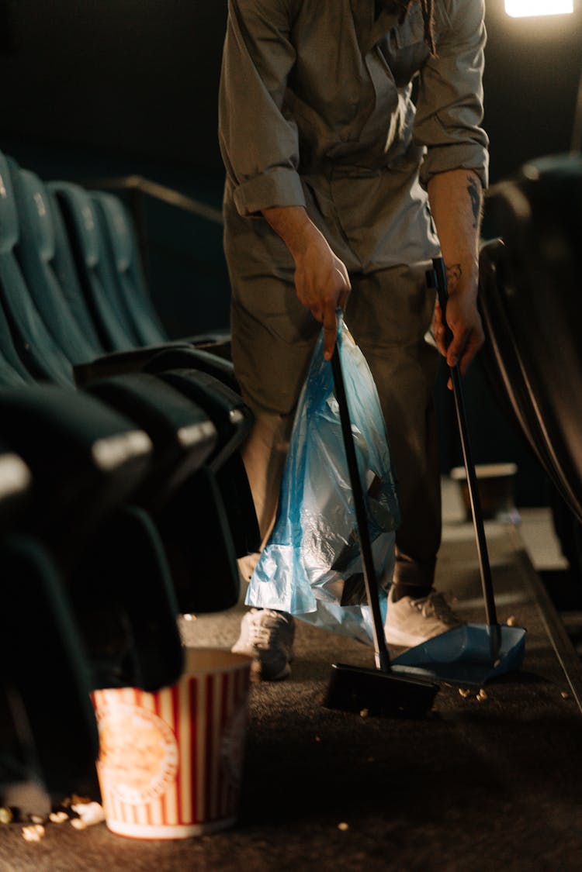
For the blue plastic trash bag near (327, 507) versus the blue dustpan near (465, 639), the larger object is the blue dustpan.
Side to side, the width of the blue dustpan near (465, 639) is about 0.8ft.
The real-world width of the white sneaker near (418, 619) is close to 0.3ft.
